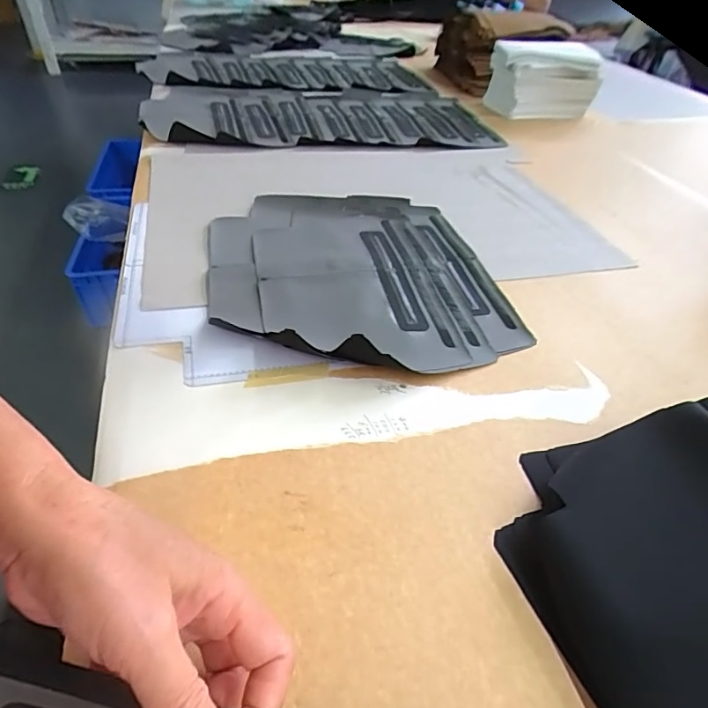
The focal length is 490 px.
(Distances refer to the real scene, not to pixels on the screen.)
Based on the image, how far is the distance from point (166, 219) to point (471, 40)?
850 millimetres

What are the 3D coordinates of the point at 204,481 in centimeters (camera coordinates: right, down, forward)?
(-9.8, 8.3, 32.0)

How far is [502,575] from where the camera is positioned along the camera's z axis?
0.290m

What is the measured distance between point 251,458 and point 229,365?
9.1 cm

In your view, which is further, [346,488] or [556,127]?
[556,127]

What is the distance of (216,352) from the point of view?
40.7 centimetres

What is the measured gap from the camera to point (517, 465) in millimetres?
350

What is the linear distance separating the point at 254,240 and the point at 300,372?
208 millimetres

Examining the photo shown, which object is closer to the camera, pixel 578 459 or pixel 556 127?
pixel 578 459

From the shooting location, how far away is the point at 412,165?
757 mm

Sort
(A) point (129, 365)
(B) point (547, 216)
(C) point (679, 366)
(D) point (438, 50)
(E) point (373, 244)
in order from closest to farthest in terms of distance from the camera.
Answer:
(A) point (129, 365)
(C) point (679, 366)
(E) point (373, 244)
(B) point (547, 216)
(D) point (438, 50)

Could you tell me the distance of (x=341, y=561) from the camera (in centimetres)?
28.9

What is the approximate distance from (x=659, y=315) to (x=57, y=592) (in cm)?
53.1

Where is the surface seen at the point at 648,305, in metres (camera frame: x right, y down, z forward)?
(0.301, -0.050, 0.499)

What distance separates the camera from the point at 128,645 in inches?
6.87

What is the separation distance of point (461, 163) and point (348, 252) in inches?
13.41

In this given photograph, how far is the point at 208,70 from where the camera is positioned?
1.044 m

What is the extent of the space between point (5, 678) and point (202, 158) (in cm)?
65.4

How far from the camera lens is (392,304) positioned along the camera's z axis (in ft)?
1.551

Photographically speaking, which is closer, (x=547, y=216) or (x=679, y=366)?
(x=679, y=366)

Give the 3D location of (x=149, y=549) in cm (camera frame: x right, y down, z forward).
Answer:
(-8.3, 8.0, 19.9)

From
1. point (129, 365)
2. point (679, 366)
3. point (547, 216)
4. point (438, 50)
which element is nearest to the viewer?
point (129, 365)

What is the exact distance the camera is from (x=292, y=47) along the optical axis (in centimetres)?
126.4
